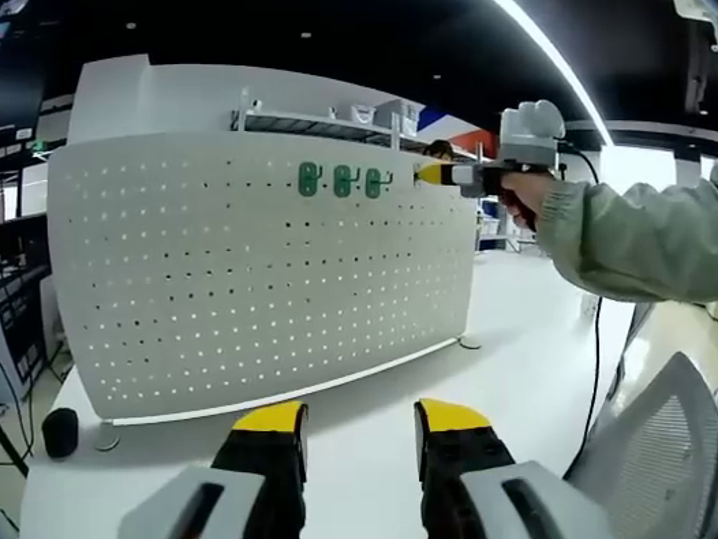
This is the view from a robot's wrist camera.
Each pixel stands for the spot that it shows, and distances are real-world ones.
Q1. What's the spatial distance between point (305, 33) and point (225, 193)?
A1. 2633 millimeters.

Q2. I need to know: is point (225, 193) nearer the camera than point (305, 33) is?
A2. Yes.

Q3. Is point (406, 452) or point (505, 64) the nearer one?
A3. Point (406, 452).

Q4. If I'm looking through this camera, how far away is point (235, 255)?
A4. 322 millimeters.

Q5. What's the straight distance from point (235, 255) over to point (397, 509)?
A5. 334 millimeters.

